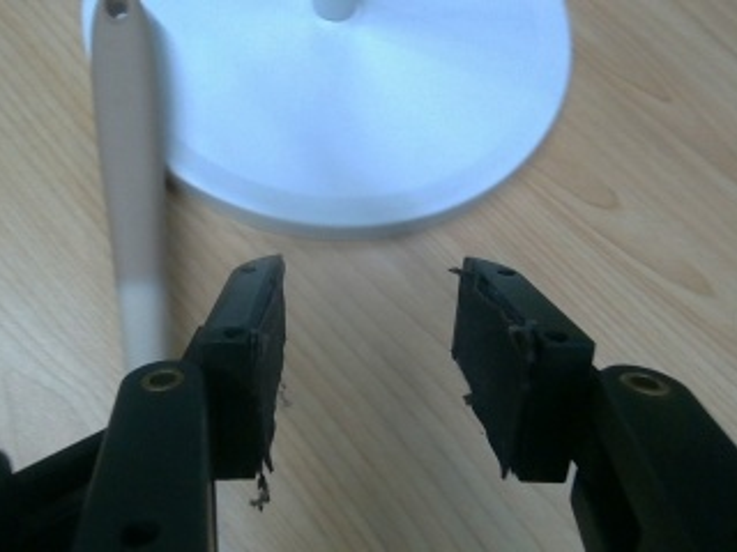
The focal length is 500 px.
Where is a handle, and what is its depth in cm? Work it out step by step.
Pixel: (127, 173)
Endpoints: (104, 186), (163, 180)
Span in the image = sqrt((163 - 104)**2 + (186 - 180)**2) = 59 px
Physical span ~ 2.0 cm
Distance = focal length * physical span / span in the image = 500 * 2.0 / 59 = 16.9 cm
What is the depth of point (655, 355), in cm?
19.1
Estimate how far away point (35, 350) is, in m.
0.173
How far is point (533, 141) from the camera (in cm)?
20.6
